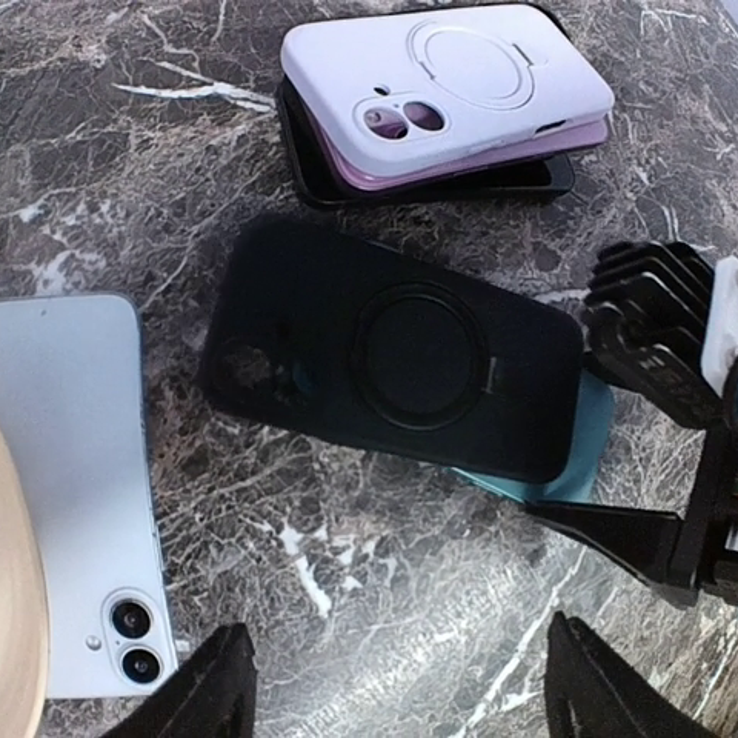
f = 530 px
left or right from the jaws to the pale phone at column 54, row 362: left
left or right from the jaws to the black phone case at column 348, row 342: left
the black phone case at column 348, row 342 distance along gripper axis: 10.9 centimeters
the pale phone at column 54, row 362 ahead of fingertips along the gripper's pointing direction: 8.4 centimeters
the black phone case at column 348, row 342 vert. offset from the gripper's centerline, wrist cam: 2.2 centimeters up
